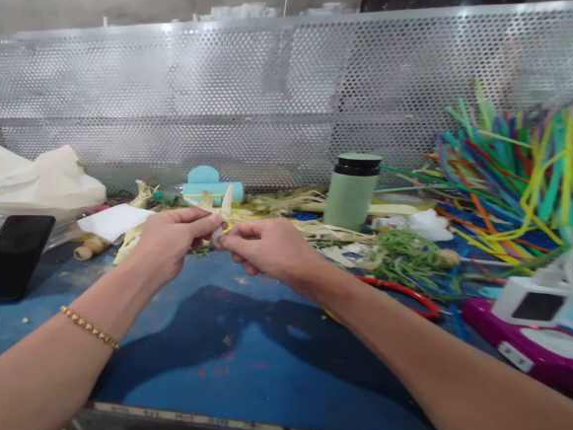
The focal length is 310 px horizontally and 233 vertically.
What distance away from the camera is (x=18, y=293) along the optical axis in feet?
0.98

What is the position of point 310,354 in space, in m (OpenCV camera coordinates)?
(0.017, 0.171, 0.325)

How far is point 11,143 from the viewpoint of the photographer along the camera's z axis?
59.4 centimetres

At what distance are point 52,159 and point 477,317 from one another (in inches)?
20.74

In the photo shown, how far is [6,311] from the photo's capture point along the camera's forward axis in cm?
27.3

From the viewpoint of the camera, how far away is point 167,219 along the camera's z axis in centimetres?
31.6

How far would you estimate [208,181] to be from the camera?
0.73m

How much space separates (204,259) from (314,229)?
23.2 centimetres

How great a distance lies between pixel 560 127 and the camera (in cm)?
80.3

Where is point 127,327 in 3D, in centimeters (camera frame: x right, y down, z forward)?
(-13.3, 13.2, 24.6)

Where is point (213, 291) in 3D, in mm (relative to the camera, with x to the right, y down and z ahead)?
(-89, 129, 393)

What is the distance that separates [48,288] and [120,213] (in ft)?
0.71

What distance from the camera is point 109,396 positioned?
225 mm

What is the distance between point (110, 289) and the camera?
234mm

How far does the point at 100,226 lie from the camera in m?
0.45

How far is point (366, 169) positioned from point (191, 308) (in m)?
0.42
